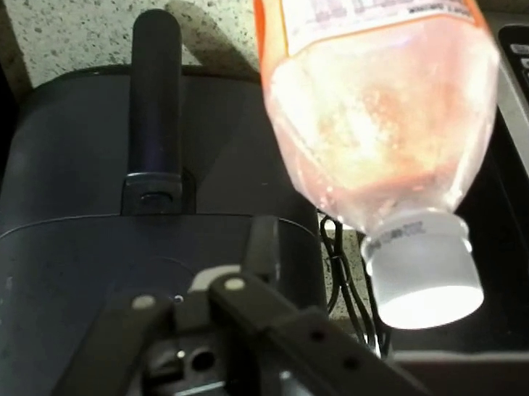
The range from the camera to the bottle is 15.8 centimeters.
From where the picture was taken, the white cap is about 14.9 centimeters away.
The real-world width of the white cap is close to 3.0 centimeters.
